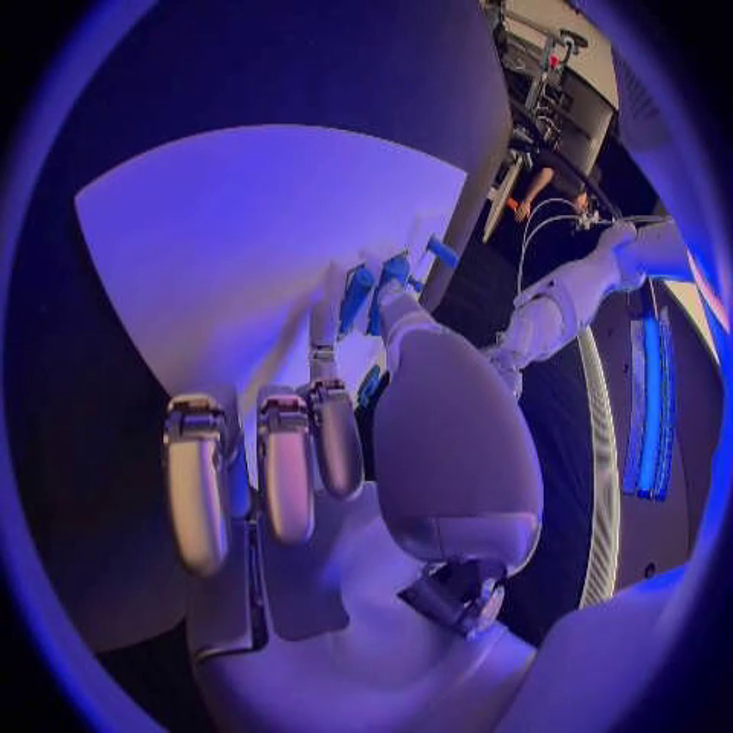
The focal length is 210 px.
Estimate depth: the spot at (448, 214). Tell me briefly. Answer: The spot at (448, 214) is at a depth of 26.7 centimeters.
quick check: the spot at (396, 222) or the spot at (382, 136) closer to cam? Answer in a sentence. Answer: Of the spot at (396, 222) and the spot at (382, 136), the camera is closer to the spot at (382, 136).
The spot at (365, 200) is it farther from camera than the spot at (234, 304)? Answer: Yes.
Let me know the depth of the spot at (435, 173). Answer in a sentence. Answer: The camera sees the spot at (435, 173) at a depth of 17.2 centimeters.
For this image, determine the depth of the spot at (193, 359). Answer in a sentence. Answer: The spot at (193, 359) has a depth from the camera of 7.8 centimeters.
